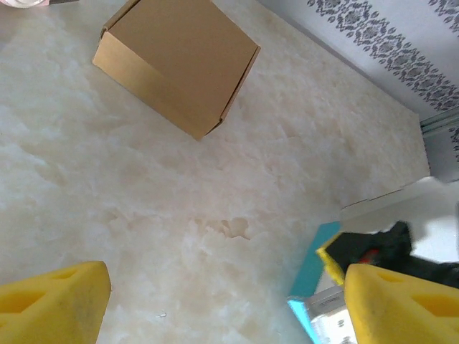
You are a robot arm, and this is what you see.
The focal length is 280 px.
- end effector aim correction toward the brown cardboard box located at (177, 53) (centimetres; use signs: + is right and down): [-5.5, -5.6]
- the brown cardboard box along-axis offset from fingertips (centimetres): 27.0
